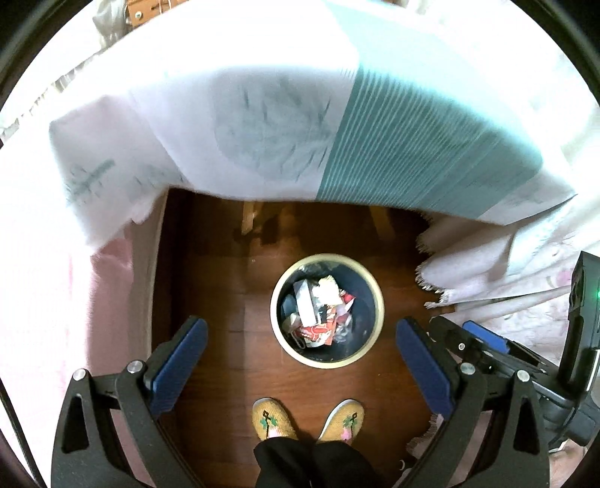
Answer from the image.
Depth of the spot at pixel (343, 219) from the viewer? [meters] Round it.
0.80 meters

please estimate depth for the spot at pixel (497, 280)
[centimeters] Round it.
39 centimeters

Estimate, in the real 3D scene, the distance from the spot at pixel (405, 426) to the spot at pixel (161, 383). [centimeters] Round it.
88 centimeters

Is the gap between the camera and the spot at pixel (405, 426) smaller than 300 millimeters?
no

